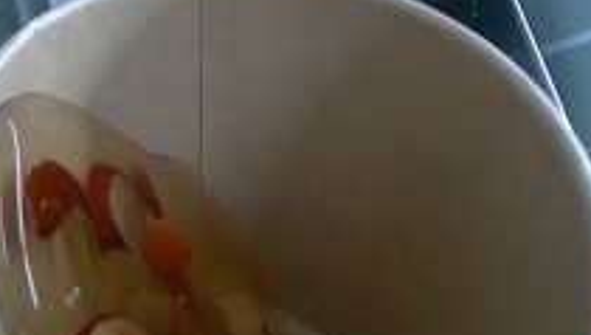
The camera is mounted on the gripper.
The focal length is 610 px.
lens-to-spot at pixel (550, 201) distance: 85 mm.
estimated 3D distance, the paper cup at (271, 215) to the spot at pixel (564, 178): 65 mm.
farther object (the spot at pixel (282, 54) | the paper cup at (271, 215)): The paper cup at (271, 215).
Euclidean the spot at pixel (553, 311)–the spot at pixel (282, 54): 58 mm.
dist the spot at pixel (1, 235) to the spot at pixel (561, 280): 72 mm.
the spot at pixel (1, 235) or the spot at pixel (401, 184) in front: The spot at pixel (1, 235).
